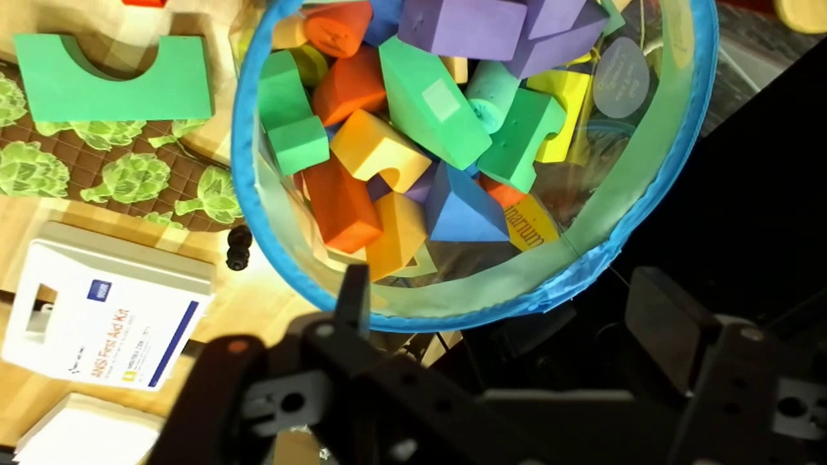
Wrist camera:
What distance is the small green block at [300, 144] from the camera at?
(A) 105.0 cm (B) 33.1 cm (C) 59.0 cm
B
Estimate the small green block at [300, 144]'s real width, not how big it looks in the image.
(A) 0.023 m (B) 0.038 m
B
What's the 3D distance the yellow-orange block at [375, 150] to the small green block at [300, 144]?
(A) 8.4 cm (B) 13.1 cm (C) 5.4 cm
C
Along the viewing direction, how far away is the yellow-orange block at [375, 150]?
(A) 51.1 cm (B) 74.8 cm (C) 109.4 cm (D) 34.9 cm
D
